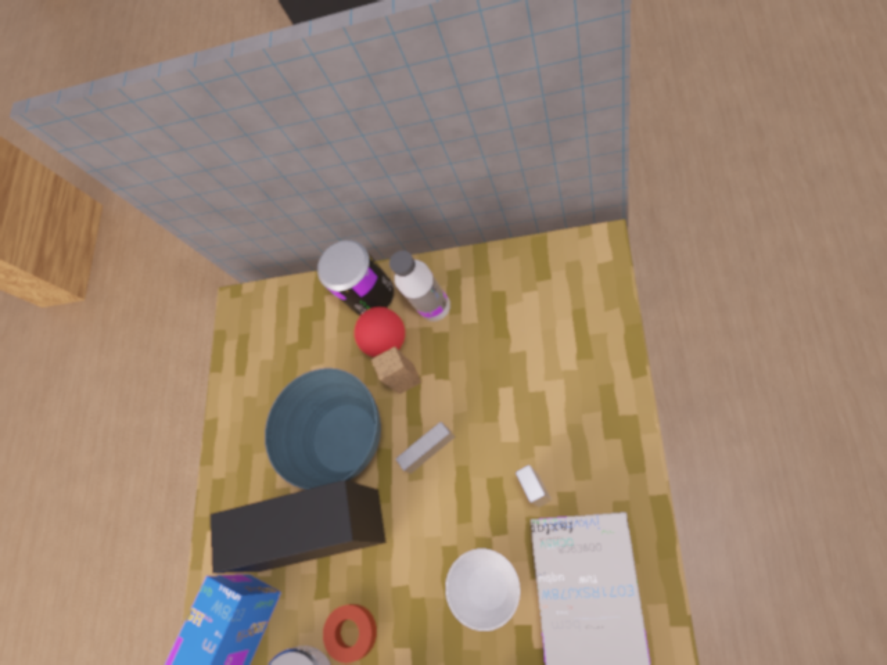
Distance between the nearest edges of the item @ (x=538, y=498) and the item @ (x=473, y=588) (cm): 6.9
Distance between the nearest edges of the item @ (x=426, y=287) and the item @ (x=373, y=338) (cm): 2.4
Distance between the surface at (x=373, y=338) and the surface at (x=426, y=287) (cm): 10.2
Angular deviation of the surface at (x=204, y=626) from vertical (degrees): 90
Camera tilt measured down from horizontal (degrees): 65
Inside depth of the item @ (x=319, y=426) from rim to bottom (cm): 7.7
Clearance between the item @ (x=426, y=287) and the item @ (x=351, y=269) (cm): 4.1
